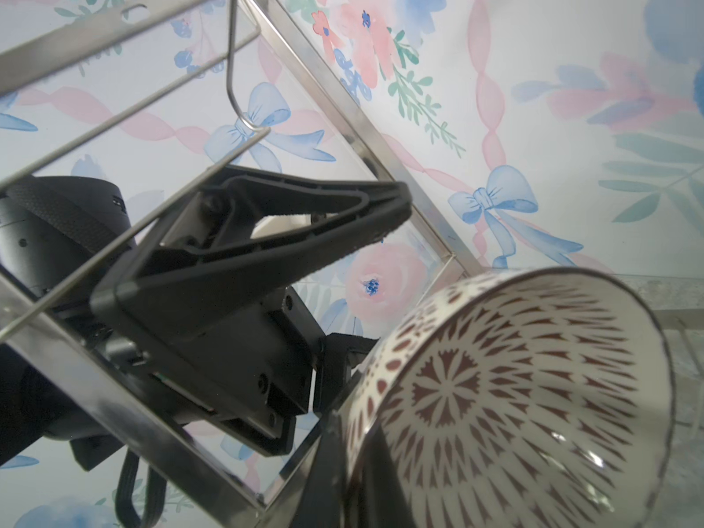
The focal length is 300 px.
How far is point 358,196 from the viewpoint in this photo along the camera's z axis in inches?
3.75

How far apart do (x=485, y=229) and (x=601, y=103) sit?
213 mm

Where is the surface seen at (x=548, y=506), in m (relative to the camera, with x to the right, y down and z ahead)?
(0.077, 0.089, 0.116)

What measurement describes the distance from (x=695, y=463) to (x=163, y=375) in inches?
10.01

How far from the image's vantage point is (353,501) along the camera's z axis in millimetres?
66

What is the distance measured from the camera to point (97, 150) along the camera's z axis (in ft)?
1.283

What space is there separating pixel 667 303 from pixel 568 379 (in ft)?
0.611

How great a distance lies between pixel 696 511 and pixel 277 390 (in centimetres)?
20.9

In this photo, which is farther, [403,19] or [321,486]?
[403,19]

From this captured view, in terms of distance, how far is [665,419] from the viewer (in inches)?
3.93

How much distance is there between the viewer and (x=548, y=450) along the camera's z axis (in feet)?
0.402

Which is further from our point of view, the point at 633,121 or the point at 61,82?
the point at 61,82

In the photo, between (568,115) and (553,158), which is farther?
(553,158)

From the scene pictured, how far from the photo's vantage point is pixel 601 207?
0.263m

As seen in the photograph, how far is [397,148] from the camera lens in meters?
0.448

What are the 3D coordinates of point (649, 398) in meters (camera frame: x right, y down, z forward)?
(0.101, 0.043, 0.101)

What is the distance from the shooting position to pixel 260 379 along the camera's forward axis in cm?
12.5

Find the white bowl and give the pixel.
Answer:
[499, 401]
